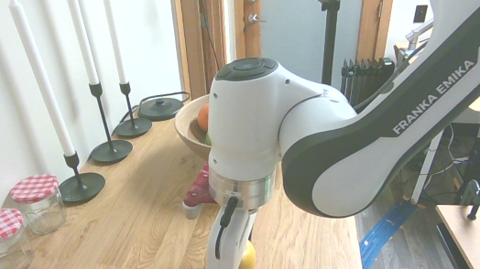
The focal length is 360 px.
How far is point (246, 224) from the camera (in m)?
0.48
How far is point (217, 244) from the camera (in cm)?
40.4
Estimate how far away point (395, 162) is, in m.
0.32
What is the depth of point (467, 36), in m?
0.29
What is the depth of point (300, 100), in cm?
40.5
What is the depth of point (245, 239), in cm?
47.5
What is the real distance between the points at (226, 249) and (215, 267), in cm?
3.2
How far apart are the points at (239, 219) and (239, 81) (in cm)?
17.0
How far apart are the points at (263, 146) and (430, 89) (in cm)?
17.4
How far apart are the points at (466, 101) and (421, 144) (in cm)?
5.0
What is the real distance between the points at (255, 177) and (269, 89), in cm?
10.9
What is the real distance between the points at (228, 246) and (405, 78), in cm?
25.5
